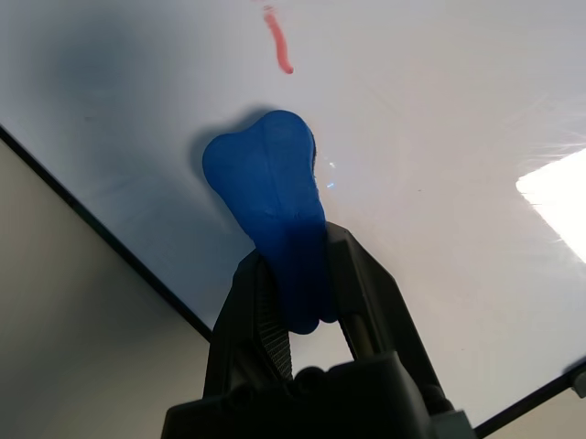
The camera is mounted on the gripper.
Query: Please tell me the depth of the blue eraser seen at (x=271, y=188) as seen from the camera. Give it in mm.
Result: 124 mm
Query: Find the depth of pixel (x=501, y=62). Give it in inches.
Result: 5.3 in
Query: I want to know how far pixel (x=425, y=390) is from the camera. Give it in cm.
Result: 7.0 cm
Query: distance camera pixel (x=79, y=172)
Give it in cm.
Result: 15.5 cm
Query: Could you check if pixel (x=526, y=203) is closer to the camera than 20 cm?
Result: yes
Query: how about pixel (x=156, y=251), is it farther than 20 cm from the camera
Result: no
